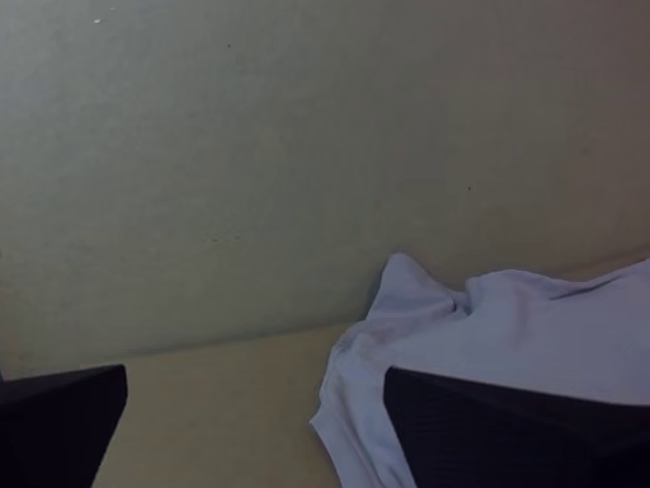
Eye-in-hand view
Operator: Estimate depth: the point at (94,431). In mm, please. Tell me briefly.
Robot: Roughly 76 mm.
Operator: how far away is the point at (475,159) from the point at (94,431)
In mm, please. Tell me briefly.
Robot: Estimated: 610 mm.
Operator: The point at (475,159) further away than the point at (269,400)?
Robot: Yes
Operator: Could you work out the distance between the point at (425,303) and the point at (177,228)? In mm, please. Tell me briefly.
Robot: 336 mm
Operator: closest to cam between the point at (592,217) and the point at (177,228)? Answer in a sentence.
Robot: The point at (177,228) is nearer.
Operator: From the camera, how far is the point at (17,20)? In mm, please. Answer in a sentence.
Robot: I'd say 449 mm.
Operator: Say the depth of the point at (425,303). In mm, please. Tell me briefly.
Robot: About 558 mm from the camera.
